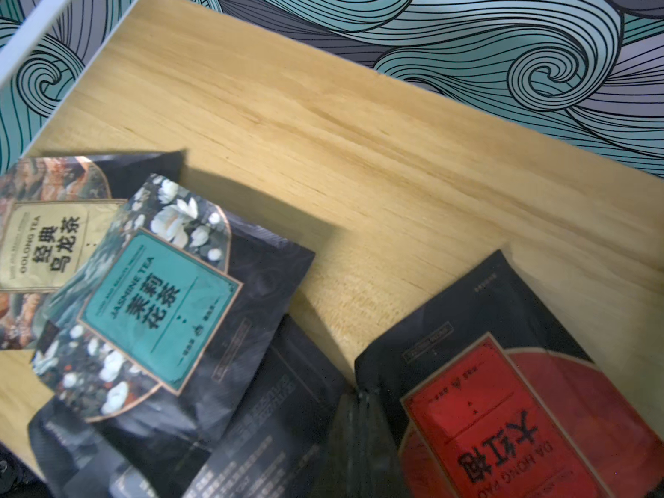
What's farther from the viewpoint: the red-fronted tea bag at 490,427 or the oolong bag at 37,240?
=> oolong bag
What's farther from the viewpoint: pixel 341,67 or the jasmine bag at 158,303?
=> pixel 341,67
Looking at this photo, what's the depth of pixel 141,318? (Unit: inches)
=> 4.3
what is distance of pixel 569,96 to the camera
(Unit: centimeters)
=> 38.3
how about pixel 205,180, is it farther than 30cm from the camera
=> No
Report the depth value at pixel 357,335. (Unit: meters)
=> 0.107
